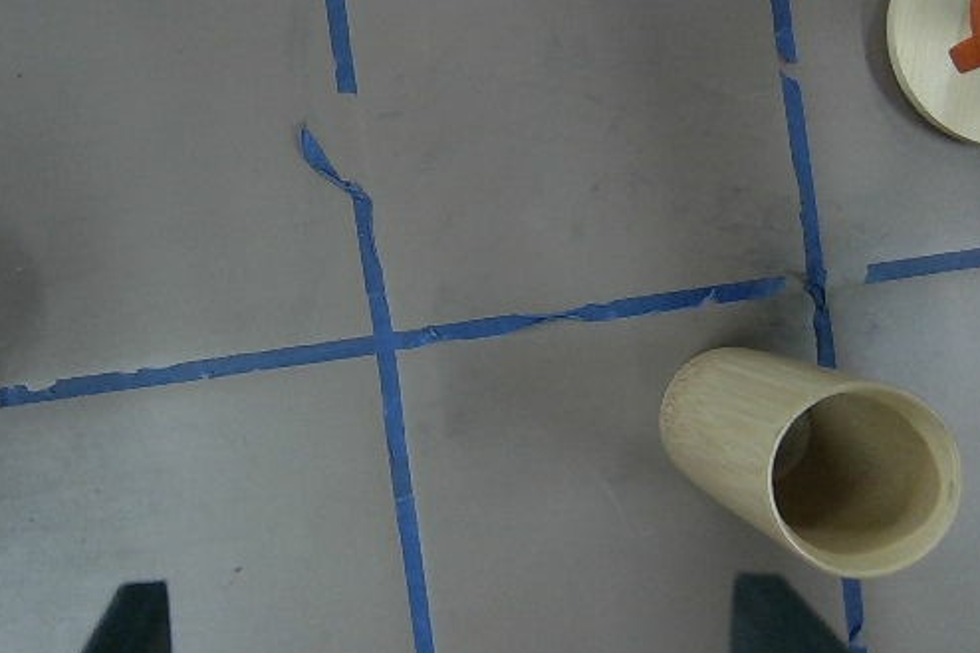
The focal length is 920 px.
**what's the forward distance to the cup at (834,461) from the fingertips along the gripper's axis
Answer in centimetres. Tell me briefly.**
Roughly 29.5 cm ahead of the tips.

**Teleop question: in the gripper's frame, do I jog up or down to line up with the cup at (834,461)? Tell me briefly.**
Move down.

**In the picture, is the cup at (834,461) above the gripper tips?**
Yes.

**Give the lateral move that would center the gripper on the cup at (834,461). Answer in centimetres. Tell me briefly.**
Around 21.6 cm right.

